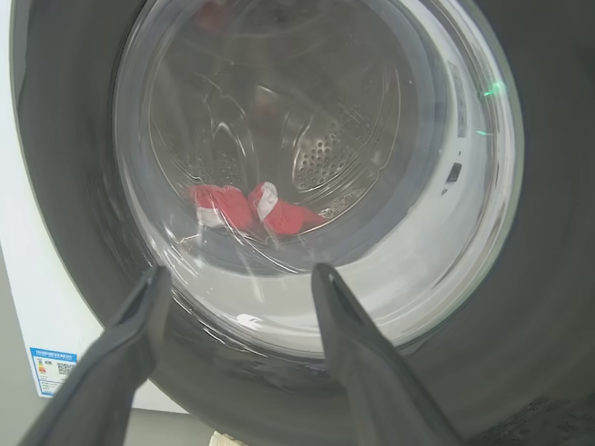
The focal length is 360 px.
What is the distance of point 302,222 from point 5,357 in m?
0.571

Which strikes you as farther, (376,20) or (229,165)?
(229,165)

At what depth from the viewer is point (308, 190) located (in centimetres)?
45.2

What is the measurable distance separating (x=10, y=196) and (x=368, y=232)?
0.403 meters

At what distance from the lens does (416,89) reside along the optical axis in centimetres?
36.1

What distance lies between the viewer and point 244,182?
17.60 inches

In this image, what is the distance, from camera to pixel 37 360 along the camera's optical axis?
0.453m

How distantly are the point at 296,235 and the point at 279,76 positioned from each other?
0.194m

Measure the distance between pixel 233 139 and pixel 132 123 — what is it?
0.402 ft

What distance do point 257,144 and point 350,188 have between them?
122mm

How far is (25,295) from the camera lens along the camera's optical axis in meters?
0.399

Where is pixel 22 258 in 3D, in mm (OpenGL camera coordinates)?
(-323, -43, -373)

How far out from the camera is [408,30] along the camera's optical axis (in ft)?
1.085

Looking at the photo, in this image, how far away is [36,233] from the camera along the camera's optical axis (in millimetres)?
360

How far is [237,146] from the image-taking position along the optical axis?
0.423 metres

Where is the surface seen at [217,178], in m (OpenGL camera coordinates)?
(-0.099, 0.055, -0.436)

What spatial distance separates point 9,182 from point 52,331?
0.218 metres

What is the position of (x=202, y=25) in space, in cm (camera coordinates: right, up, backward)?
(-8.6, 18.3, -31.4)

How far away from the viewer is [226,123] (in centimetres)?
40.6
